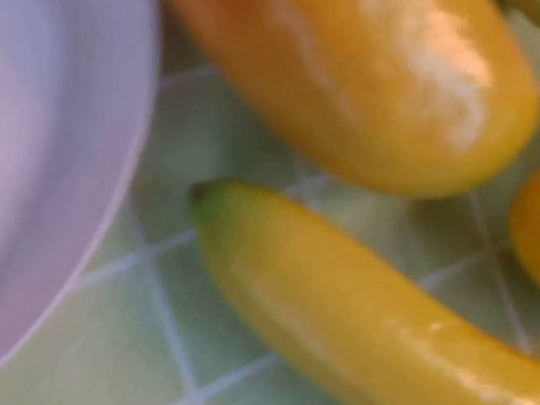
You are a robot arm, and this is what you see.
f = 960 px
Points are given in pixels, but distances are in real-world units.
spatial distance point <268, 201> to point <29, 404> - 85 mm
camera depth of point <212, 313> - 280 mm
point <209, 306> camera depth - 280 mm
